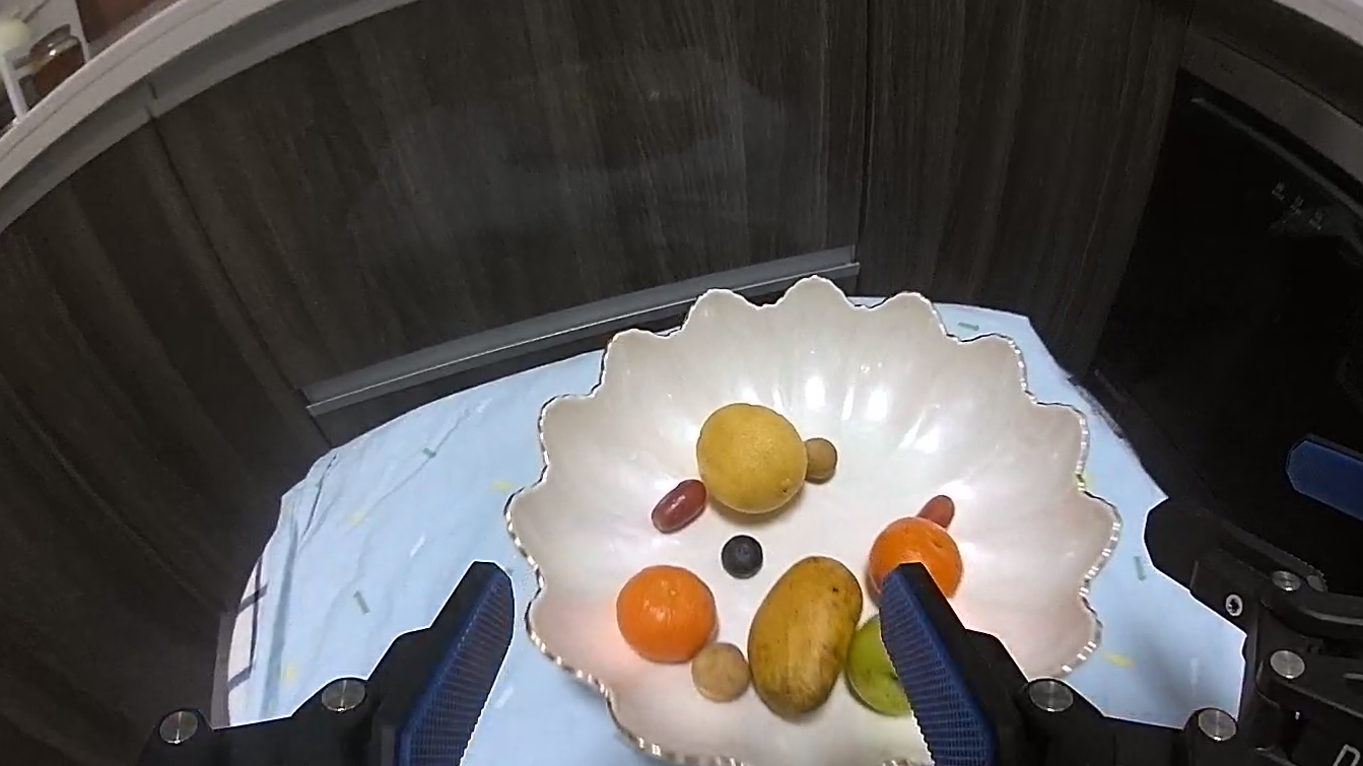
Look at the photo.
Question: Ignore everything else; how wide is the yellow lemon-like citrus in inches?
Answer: around 2.2 inches

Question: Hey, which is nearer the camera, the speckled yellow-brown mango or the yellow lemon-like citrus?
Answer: the speckled yellow-brown mango

